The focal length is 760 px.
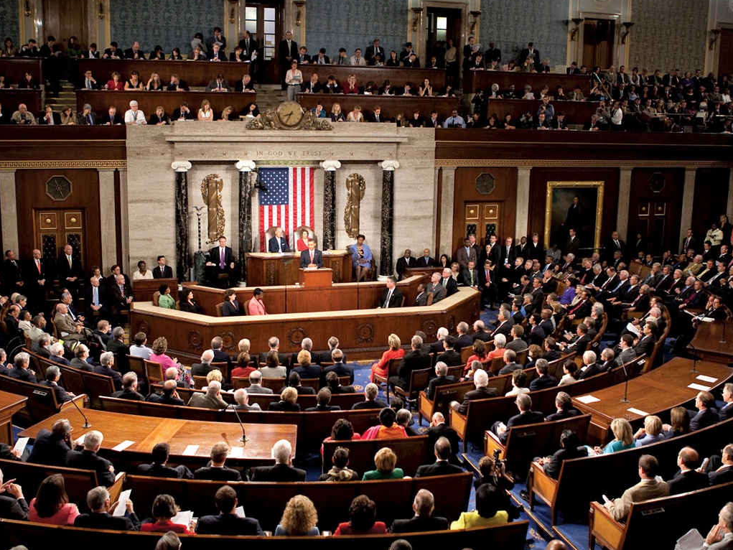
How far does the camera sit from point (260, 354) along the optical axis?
38.5ft

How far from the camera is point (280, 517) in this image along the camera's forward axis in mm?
6118

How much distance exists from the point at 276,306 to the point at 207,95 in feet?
19.7

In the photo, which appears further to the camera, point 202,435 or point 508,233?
point 508,233

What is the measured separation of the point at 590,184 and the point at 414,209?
4.83m

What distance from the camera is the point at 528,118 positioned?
1826 centimetres

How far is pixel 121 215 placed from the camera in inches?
623

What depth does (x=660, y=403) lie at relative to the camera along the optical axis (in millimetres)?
8417

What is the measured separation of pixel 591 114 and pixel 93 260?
499 inches

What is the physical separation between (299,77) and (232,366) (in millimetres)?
9190

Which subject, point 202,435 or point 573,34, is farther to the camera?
point 573,34

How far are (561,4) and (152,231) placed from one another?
13992mm

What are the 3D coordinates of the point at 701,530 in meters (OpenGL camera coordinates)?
(2.76, -2.10, -6.31)

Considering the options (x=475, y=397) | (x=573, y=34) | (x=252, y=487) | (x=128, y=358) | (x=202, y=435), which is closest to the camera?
(x=252, y=487)

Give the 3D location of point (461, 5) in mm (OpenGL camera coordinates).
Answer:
(2719, 7674, -21358)

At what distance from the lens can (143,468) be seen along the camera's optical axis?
637cm

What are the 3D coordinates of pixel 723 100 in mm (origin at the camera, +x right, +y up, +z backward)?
(10046, 4903, -21202)

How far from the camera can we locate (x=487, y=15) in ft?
71.0

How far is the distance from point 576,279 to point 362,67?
26.0 ft

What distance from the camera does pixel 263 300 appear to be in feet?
43.8

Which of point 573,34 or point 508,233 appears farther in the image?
point 573,34

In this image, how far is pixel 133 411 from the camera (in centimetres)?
803

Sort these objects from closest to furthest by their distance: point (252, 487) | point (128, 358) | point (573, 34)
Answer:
point (252, 487), point (128, 358), point (573, 34)
